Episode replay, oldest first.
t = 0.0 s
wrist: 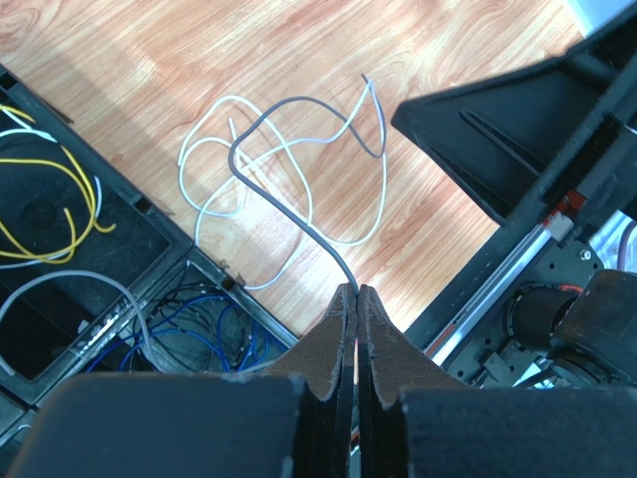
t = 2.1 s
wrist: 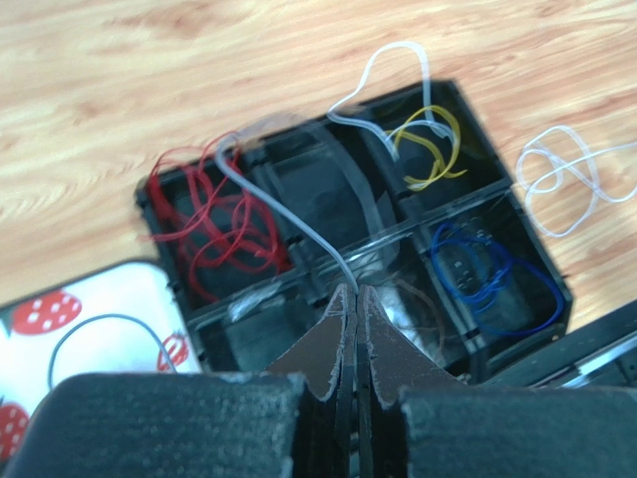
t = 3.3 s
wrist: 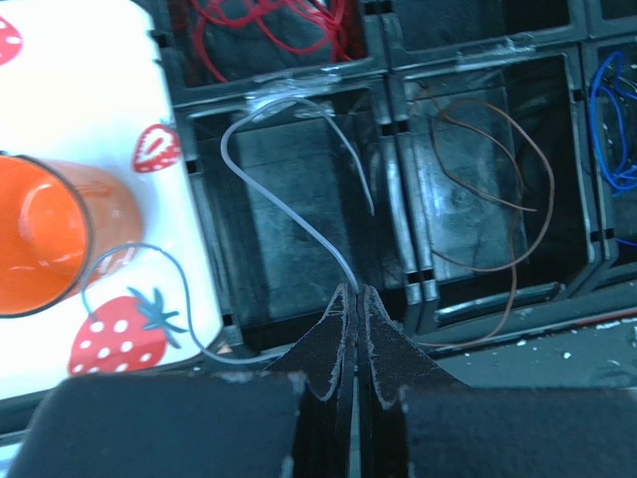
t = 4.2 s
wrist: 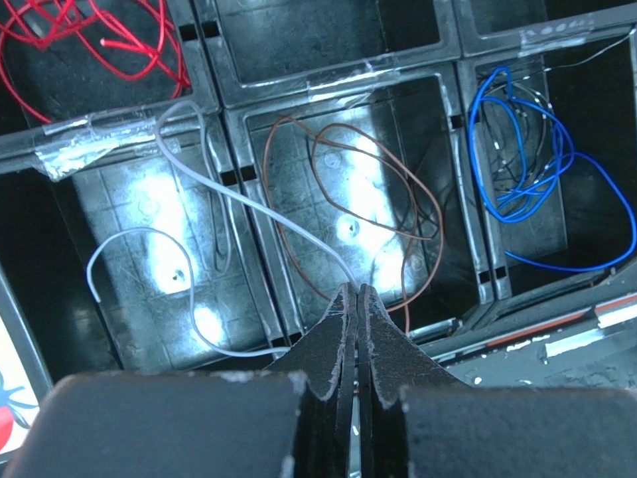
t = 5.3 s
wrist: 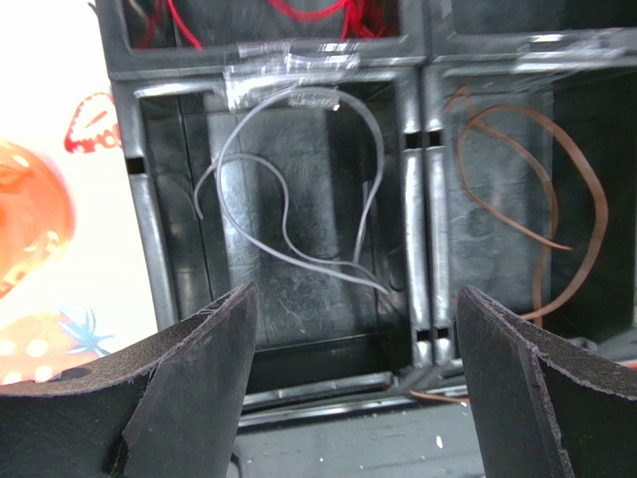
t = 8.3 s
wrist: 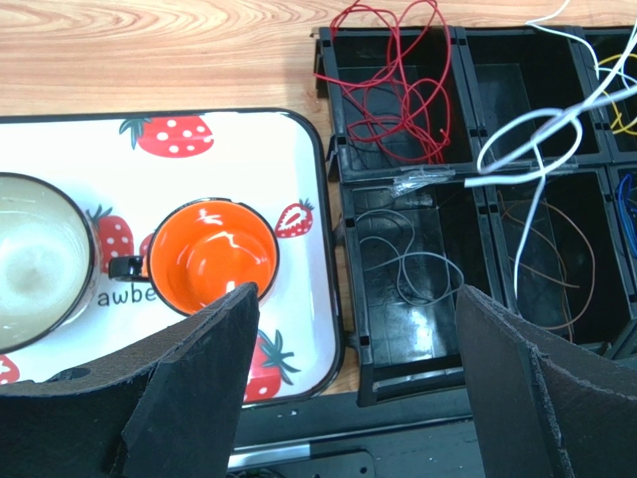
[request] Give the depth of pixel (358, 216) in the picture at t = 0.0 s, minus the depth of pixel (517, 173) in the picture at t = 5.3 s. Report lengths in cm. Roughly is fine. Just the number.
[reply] 10
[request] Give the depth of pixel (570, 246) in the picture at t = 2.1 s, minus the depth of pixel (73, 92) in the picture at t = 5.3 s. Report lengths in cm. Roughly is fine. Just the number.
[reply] 28
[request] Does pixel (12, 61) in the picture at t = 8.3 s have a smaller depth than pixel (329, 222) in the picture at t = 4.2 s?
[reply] no
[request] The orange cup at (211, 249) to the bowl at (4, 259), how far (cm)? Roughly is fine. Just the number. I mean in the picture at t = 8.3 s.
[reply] 16
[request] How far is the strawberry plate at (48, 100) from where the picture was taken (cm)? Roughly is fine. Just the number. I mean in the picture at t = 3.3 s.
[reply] 31
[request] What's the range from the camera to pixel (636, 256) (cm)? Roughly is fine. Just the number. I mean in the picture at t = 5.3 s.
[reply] 20
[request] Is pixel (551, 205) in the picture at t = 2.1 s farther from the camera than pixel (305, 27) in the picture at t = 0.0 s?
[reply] yes
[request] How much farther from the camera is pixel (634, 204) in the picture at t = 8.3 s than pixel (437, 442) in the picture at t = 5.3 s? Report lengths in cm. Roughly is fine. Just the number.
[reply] 14
